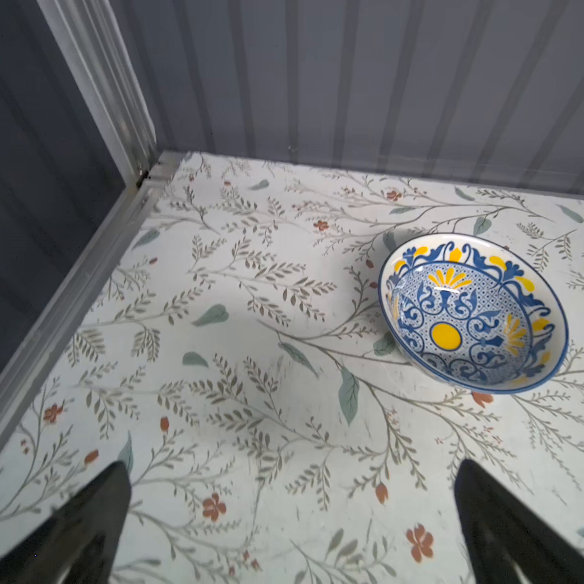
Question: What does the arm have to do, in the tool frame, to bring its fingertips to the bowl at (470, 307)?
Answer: 15.1 centimetres right / 4.6 centimetres down / 17.5 centimetres forward

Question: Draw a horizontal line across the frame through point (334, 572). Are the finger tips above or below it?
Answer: above

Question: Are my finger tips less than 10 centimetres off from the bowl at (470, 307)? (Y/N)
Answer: N

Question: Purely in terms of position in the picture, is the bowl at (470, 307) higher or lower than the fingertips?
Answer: higher

